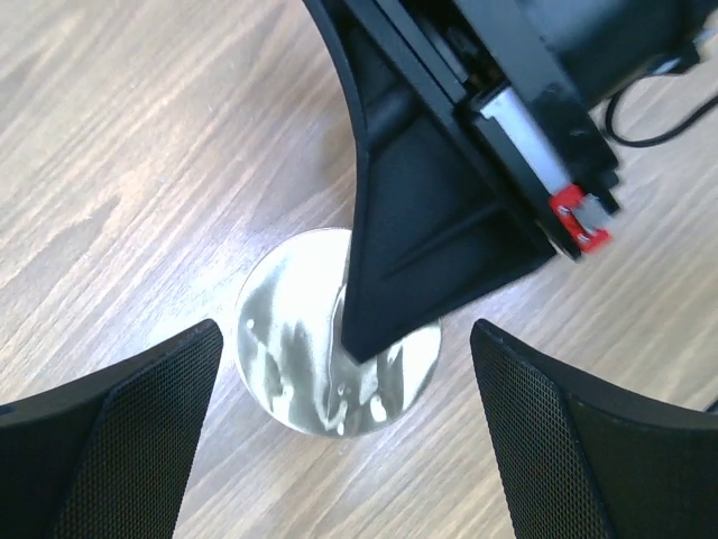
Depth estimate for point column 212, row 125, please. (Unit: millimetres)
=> 232 millimetres
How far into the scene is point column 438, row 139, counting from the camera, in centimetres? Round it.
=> 13 centimetres
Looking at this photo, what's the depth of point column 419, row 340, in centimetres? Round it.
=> 18 centimetres
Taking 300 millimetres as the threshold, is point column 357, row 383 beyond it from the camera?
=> nope
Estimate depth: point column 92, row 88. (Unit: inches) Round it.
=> 9 inches
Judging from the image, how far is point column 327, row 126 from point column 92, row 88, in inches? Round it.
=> 5 inches
